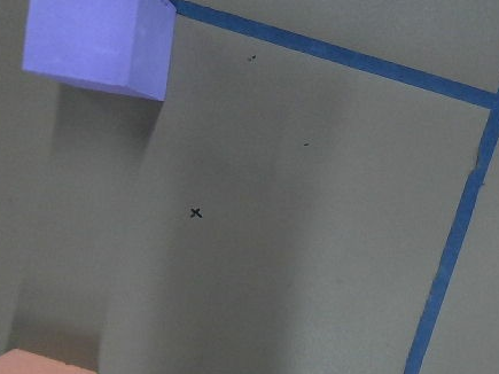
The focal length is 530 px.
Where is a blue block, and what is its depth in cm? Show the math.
Pixel: (100, 26)
Opposite edges: (27, 18), (171, 40)
Span in the image = sqrt((171 - 27)^2 + (40 - 18)^2) = 146 px
Real span: about 8.1 cm
Depth = focal length * real span / span in the image = 530 * 8.1 / 146 = 29.4 cm
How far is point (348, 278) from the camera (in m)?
0.348
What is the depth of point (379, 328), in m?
0.349
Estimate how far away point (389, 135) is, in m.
0.340
